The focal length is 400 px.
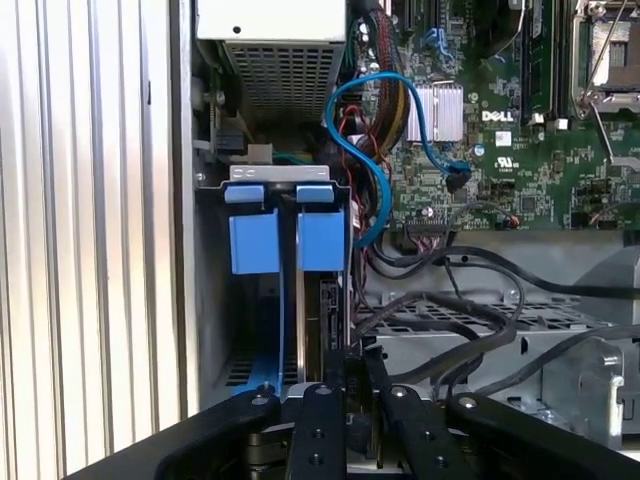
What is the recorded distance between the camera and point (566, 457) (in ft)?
0.257

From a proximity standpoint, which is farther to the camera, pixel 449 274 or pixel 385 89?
pixel 449 274

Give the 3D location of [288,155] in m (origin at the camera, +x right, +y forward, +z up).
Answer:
(-0.019, 0.239, 0.054)

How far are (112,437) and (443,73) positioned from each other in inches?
15.67

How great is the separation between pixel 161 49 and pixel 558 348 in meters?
0.355

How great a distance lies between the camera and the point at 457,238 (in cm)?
33.3

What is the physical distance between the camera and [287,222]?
190 millimetres

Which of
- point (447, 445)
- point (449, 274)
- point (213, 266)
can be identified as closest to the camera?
point (447, 445)

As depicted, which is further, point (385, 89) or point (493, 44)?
point (493, 44)

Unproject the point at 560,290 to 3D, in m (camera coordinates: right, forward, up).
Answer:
(0.186, 0.302, -0.035)

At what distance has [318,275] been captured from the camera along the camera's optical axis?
0.605 feet

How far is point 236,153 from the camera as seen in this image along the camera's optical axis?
197 mm

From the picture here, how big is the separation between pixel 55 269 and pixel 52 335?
0.053m

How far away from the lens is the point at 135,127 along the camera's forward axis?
315 mm

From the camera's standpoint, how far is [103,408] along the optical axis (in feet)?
1.045

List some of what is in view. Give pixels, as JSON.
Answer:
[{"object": "blue data cable", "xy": [331, 112]}, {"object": "black disk wire", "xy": [433, 297]}, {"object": "blue carrier rail", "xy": [281, 331]}]

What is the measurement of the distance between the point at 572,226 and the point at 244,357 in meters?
0.287

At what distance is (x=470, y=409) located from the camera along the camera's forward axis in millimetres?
99
